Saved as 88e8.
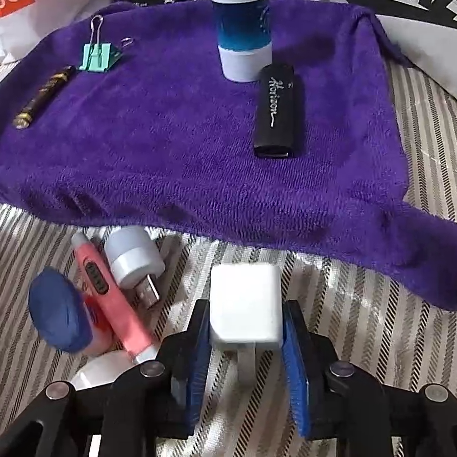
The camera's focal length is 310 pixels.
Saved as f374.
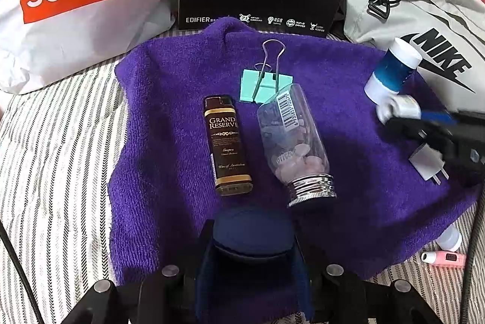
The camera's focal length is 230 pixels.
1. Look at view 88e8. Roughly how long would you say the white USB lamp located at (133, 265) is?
35mm
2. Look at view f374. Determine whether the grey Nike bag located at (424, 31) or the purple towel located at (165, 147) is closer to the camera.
The purple towel
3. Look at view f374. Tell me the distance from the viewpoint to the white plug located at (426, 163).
168mm
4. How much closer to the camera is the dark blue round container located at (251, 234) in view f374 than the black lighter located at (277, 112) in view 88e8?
72mm
